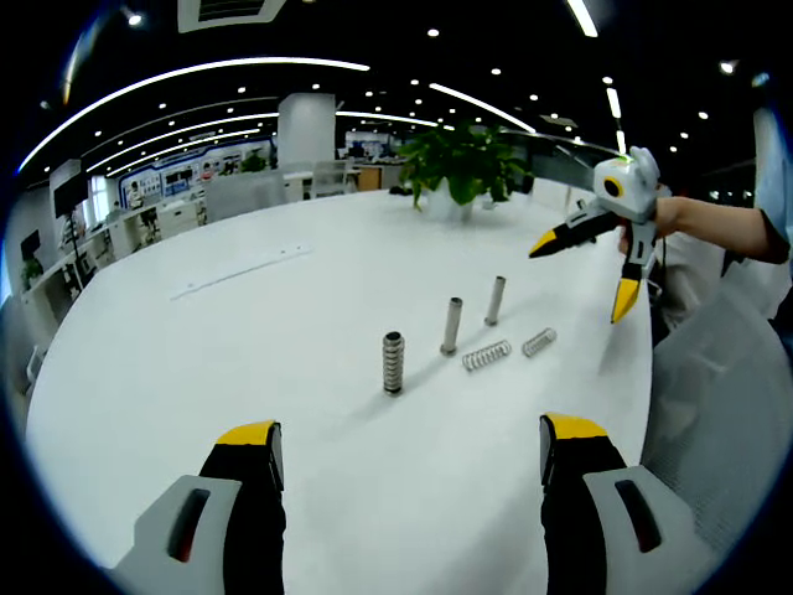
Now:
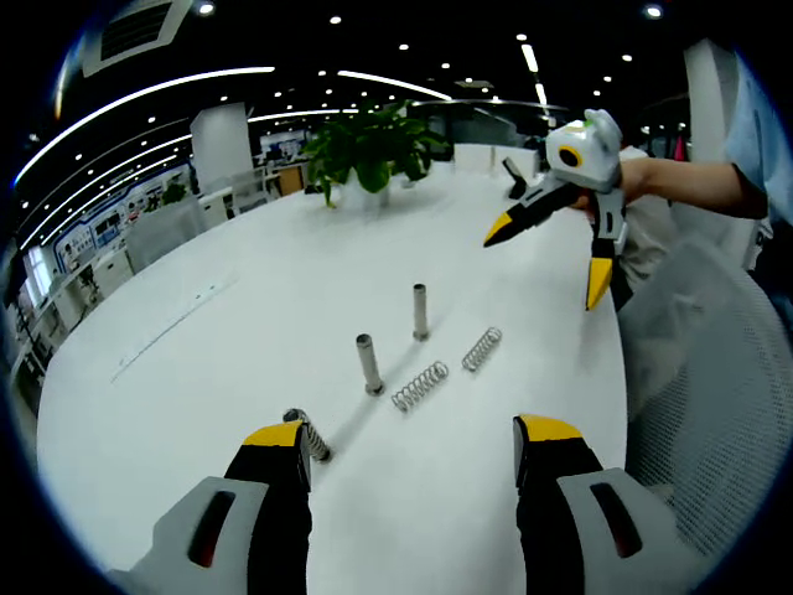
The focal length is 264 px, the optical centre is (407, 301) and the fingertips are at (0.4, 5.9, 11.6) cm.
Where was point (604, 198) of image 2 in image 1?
[638, 229]
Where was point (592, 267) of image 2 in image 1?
[621, 286]
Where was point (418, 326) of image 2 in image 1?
[490, 314]
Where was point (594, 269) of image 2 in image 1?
[621, 288]
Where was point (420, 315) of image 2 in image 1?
[495, 304]
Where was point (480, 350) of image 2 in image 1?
[537, 342]
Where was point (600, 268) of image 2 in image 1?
[627, 288]
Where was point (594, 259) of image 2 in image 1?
[622, 280]
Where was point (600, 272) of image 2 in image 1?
[627, 291]
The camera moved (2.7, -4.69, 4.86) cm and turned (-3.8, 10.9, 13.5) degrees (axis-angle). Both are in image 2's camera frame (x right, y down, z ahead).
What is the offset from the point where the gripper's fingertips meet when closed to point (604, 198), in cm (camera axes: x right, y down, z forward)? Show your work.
Same point in image 1: (638, 229)
Lens distortion: too large to triangulate
Depth by eye ≈ 19.7 cm
Right of the camera ≈ 20.0 cm
Down from the camera ≈ -10.4 cm
Offset = (right, down, depth) - fingertips = (20.0, -10.4, 19.7) - (0.4, 5.9, 11.6) = (19.6, -16.3, 8.1) cm
Would closing now pinch that exact spot? no
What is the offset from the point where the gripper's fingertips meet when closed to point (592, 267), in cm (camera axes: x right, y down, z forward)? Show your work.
Same point in image 1: (621, 286)
Lens distortion: too large to triangulate
Depth by eye ≈ 19.3 cm
Right of the camera ≈ 16.7 cm
Down from the camera ≈ -3.1 cm
Offset = (right, down, depth) - fingertips = (16.7, -3.1, 19.3) - (0.4, 5.9, 11.6) = (16.3, -9.0, 7.7) cm
Would closing now pinch that exact spot? no
